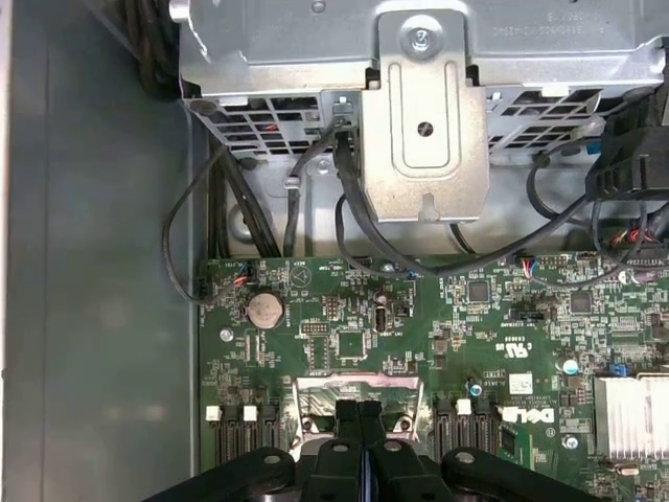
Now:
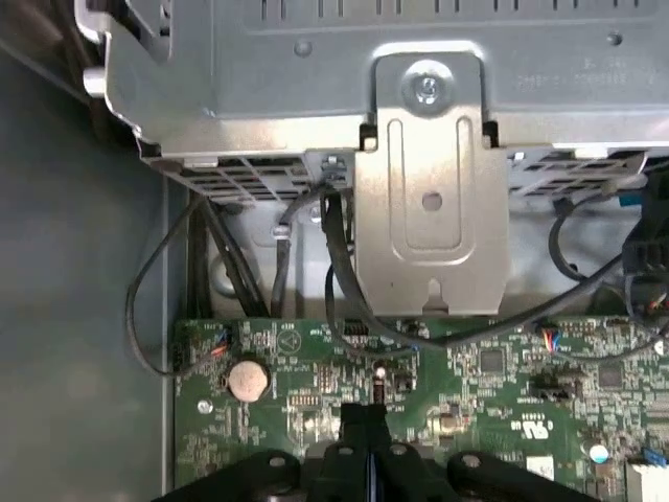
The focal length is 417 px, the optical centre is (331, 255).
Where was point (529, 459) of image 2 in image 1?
[511, 376]
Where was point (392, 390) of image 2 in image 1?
[392, 318]
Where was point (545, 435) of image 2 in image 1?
[525, 354]
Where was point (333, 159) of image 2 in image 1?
[344, 99]
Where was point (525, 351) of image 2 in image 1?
[507, 282]
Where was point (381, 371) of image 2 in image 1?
[382, 298]
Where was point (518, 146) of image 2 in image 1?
[495, 85]
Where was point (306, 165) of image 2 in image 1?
[320, 107]
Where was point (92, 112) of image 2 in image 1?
[141, 63]
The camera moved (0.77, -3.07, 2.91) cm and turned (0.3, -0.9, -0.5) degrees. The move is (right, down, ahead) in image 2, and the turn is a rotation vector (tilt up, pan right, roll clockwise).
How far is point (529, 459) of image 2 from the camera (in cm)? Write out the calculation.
Match in image 1: (511, 376)
Lens distortion: small
With the camera's turn undone = (511, 376) rotated by (-0.3, 0.9, 0.5) degrees = (518, 381)
Parallax in y = 381 − 459 = -78 px
Pixels from centre = 381 − 255 = 126 px
Depth = (focal length × move down − pixels from centre × move ahead) ÷ parallax = (417 × (-3.07) − 126 × 2.91) ÷ (-78) = (-1280.19 − 366.66) ÷ (-78) = -1646.85 ÷ (-78) = 21.1 cm
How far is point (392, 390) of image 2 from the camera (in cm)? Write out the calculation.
Match in image 1: (392, 318)
Lens distortion: small
With the camera's turn undone = (392, 318) rotated by (-0.3, 0.9, 0.5) degrees = (398, 321)
Parallax in y = 321 − 390 = -69 px
Pixels from centre = 321 − 255 = 66 px
Depth = (focal length × move down − pixels from centre × move ahead) ÷ parallax = (417 × (-3.07) − 66 × 2.91) ÷ (-69) = (-1280.19 − 192.06) ÷ (-69) = -1472.25 ÷ (-69) = 21.3 cm
